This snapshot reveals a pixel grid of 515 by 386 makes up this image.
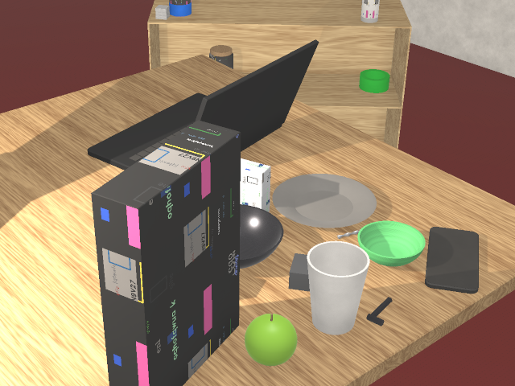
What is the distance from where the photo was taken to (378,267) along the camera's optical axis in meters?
1.248

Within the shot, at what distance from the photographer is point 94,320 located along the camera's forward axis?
113.5cm

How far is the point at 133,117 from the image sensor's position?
1654 millimetres

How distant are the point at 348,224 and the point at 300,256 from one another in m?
0.131

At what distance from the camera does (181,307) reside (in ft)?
3.201

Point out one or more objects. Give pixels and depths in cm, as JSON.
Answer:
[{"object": "hex key", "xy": [377, 311], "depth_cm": 114.9}, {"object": "phone", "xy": [452, 260], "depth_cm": 125.2}]

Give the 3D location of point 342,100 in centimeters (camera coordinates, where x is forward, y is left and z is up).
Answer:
(308.3, -30.2, 33.0)

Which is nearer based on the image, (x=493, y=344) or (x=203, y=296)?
(x=203, y=296)

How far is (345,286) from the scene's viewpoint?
106.7 cm

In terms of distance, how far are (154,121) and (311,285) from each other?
2.076ft

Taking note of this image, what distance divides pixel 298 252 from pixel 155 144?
1.288 feet

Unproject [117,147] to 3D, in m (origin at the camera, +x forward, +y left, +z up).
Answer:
(1.521, 0.246, 0.080)

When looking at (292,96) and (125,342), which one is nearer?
(125,342)

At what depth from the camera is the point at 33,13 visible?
4681 mm

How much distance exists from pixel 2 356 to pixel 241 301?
1.034 ft

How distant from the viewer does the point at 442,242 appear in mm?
1291

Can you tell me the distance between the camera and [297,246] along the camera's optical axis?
4.232ft

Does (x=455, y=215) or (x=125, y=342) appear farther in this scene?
(x=455, y=215)
